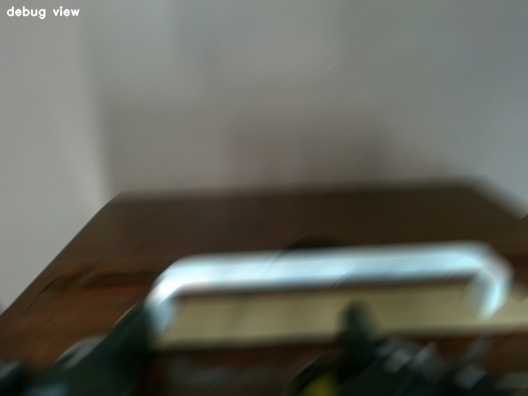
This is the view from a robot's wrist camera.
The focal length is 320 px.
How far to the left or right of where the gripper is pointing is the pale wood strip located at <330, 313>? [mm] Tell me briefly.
Roughly 41 millimeters to the right.
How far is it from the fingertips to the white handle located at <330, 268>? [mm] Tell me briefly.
58 millimeters away.
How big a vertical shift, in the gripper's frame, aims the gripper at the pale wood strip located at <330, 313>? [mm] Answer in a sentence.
Nudge it 9 millimeters up.
